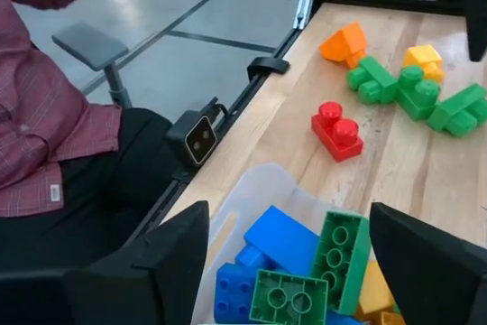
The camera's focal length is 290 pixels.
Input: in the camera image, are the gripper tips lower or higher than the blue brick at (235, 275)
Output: higher
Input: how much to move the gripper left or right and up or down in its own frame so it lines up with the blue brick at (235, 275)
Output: 1.2 inches left and 3.6 inches down
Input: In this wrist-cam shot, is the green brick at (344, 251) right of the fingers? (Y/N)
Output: Y
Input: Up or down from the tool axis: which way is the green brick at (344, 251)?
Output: down
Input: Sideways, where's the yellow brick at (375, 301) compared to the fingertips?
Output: 2.6 inches right
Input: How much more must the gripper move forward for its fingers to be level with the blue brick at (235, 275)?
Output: 2.8 inches
